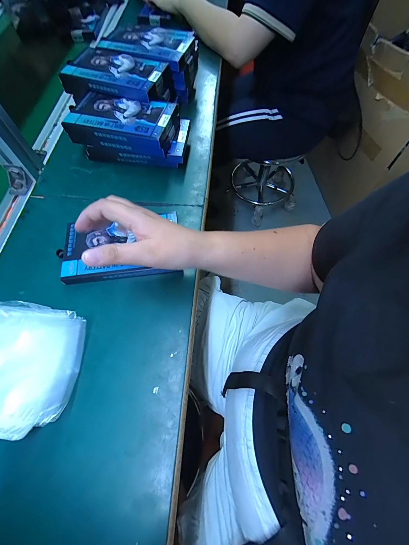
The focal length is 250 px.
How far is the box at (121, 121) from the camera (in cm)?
41.3
